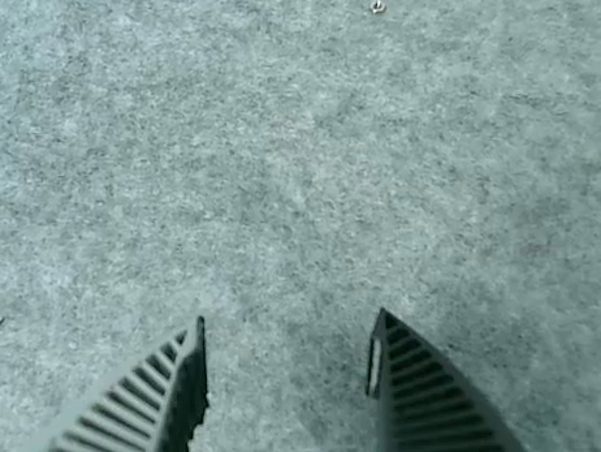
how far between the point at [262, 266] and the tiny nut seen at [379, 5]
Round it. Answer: approximately 9 cm
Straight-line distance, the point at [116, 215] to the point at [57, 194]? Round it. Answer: approximately 2 cm
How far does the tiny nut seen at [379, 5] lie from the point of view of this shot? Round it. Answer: approximately 19 cm
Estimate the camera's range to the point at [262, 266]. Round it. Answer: approximately 16 cm
